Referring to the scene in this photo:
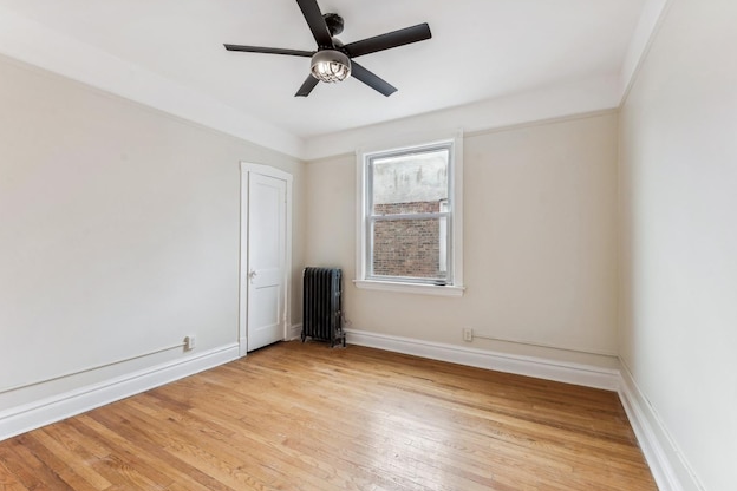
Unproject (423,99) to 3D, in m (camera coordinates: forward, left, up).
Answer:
(3.31, -0.56, 1.48)

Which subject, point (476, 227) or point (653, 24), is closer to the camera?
point (653, 24)

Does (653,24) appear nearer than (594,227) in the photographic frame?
Yes

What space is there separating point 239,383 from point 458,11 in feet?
11.0

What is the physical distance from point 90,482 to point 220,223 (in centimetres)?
228

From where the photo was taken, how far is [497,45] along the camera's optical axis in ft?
7.94

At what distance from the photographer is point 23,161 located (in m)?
2.13

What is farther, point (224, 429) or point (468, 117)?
point (468, 117)

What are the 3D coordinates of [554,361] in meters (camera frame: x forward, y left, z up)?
(3.03, -1.73, -1.08)

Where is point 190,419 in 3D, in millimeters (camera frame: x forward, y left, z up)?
(2297, 1265, -1240)

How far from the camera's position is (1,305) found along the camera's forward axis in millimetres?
2048

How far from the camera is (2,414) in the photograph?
2033 millimetres

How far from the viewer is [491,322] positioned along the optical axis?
10.9ft

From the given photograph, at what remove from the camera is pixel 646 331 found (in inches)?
82.4

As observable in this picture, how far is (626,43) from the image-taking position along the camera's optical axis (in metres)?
2.39

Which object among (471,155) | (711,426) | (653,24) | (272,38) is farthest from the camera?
(471,155)

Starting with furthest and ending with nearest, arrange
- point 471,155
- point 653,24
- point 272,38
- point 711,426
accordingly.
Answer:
1. point 471,155
2. point 272,38
3. point 653,24
4. point 711,426

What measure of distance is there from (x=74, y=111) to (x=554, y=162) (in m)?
3.96

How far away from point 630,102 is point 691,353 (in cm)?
197

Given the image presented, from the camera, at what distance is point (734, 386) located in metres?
1.13

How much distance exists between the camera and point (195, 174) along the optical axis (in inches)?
125

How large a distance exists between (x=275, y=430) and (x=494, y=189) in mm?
2862

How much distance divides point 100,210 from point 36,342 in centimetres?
100
